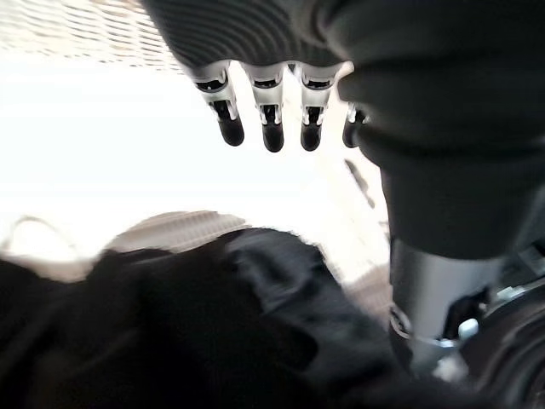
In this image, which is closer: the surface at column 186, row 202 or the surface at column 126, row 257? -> the surface at column 126, row 257
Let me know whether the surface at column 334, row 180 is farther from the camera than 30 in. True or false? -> false
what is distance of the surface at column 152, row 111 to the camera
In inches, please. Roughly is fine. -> 10 in
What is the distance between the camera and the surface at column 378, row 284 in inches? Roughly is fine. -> 11 in
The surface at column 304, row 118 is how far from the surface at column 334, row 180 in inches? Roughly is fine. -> 7 in
